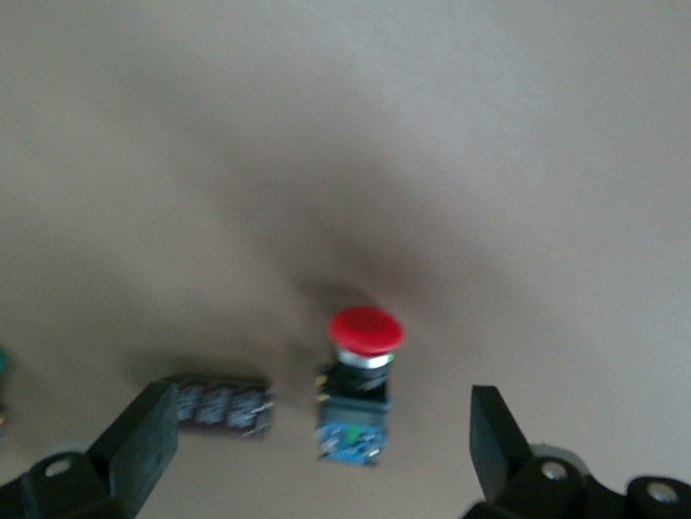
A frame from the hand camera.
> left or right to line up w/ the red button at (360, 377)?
The answer is right.
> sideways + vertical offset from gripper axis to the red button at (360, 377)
It's 1.1 centimeters to the right and 3.5 centimeters down in the gripper's frame.
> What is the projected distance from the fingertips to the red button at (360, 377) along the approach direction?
Looks like 9.2 centimeters.
